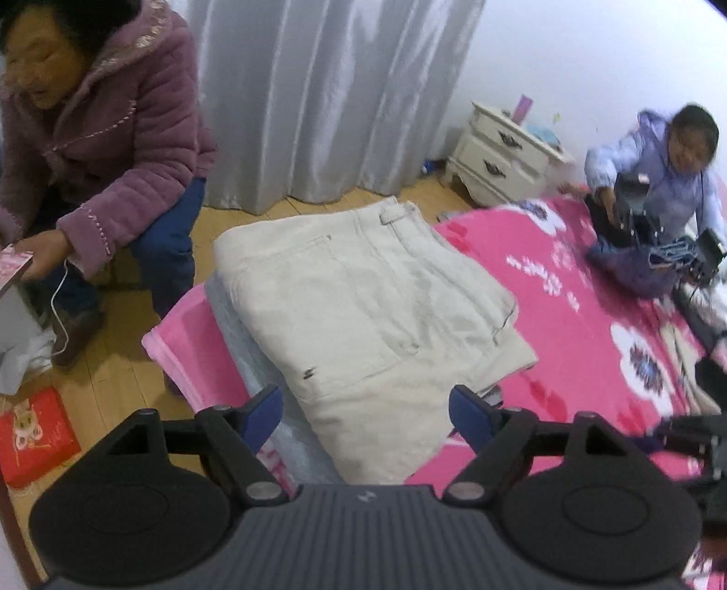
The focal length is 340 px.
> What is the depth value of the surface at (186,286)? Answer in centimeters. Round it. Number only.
60
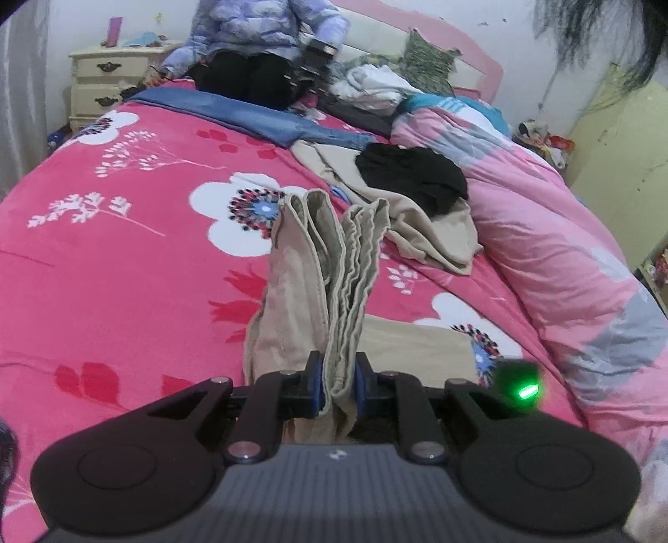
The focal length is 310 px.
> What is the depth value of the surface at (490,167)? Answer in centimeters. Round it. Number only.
62
